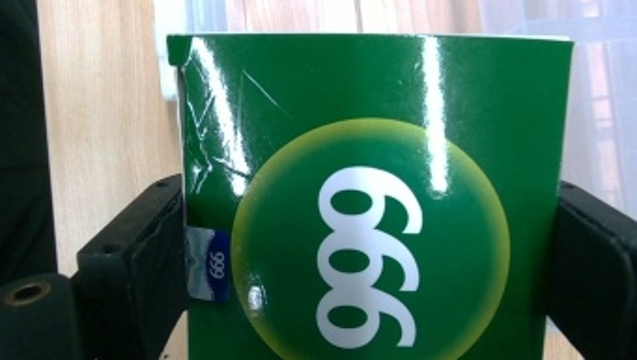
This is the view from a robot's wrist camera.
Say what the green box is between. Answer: two black gripper fingers
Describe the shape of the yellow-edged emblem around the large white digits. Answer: The emblem is round, like a circle.
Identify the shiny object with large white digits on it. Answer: a green box
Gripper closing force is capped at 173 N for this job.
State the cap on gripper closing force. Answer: 173 N
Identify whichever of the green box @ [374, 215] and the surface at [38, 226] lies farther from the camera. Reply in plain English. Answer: Looks like the surface at [38, 226].
